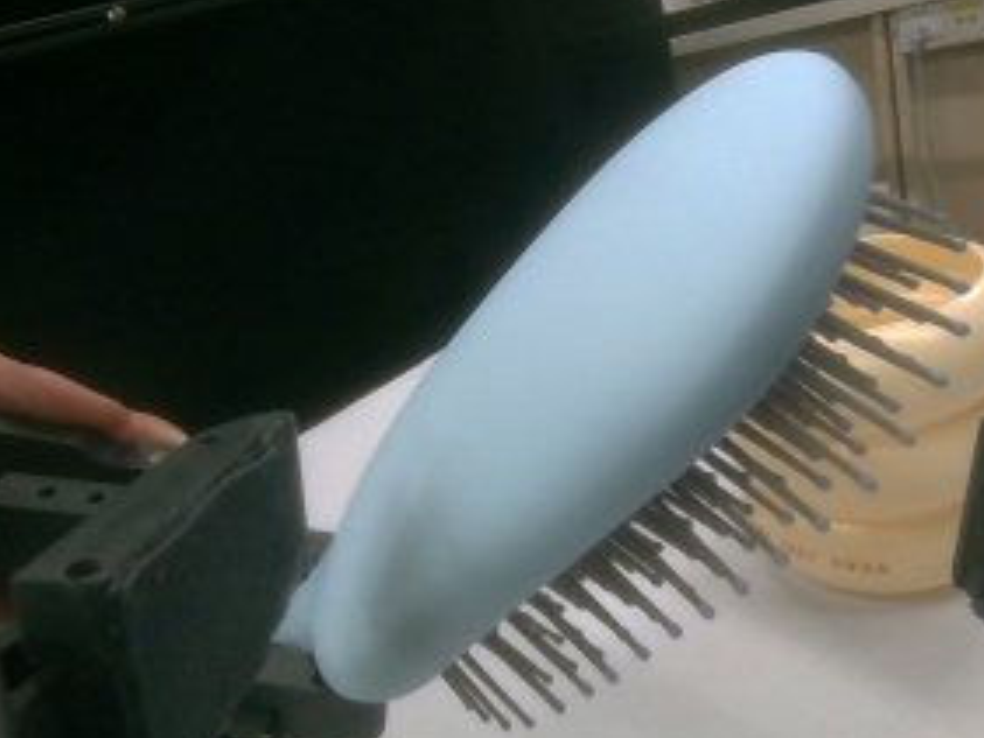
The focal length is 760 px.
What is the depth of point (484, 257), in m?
1.529
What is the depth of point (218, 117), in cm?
118.6
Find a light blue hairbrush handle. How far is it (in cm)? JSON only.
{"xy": [625, 344], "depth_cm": 8.1}
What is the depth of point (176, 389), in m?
1.211
